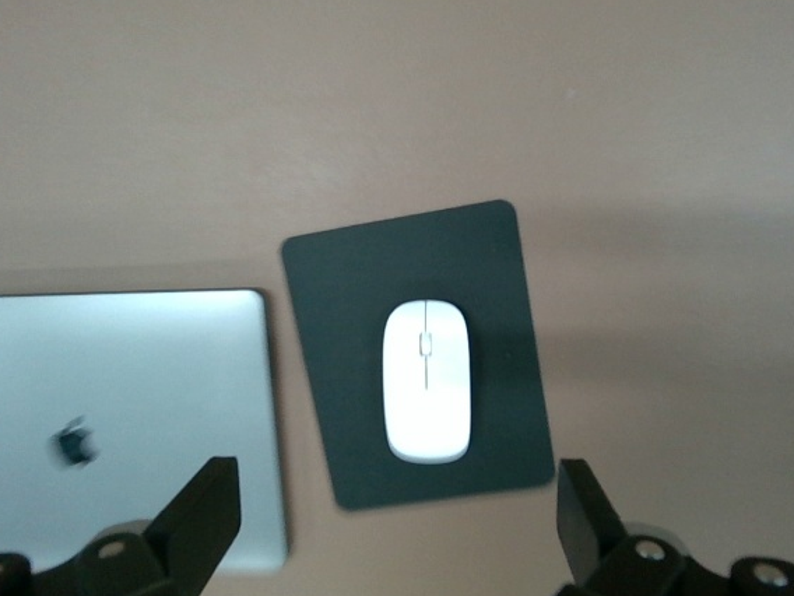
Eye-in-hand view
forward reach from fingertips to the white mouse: 18.9 cm.
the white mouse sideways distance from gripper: Right by 0.6 cm.
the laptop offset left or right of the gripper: Left by 21.8 cm.
